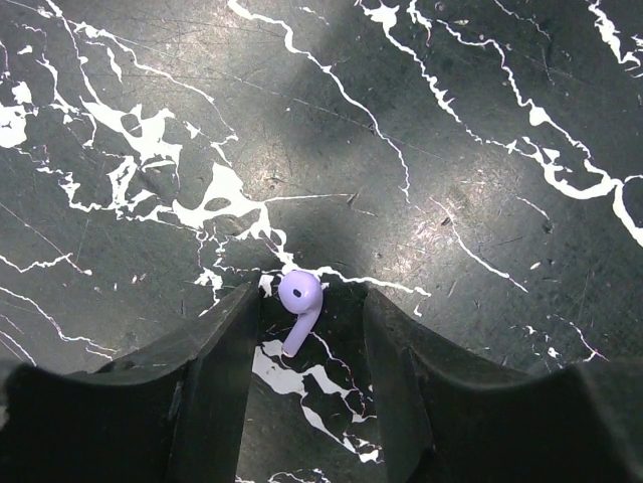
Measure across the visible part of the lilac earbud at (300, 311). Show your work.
Actual size ~ 3.0 cm
Endpoints: (300, 271), (300, 347)
Size in pixels = 347 - 271 = 76 px
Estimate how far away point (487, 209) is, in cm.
15.1
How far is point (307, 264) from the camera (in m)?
0.15
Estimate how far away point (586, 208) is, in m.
0.15
